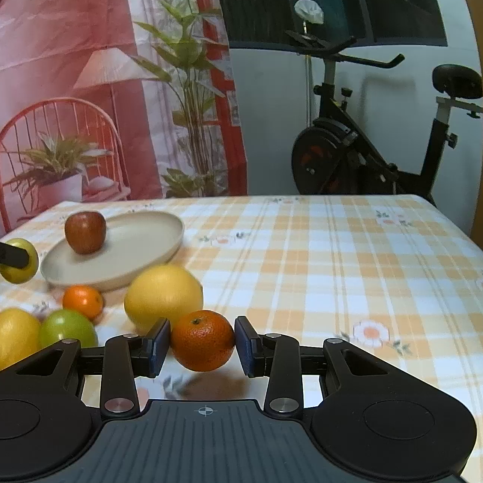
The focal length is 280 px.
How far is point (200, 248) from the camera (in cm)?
35.5
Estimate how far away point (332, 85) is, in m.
1.005
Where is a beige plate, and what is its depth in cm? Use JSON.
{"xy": [141, 239], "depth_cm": 38.8}
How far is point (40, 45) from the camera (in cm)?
53.7
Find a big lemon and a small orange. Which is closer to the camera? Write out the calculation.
Big lemon: pixel (163, 290), depth ~ 20.0 cm
Small orange: pixel (201, 336), depth ~ 13.6 cm
Depths: 13.6 < 20.0
Closer: small orange
